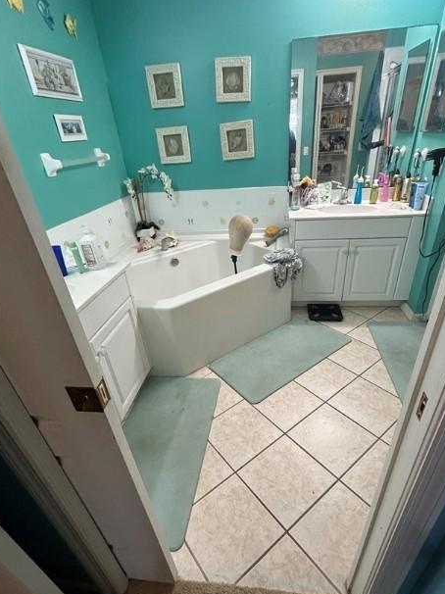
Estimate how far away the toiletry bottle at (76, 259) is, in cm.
178.4
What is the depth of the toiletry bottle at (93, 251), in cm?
184.4
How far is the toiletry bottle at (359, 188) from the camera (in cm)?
265.2
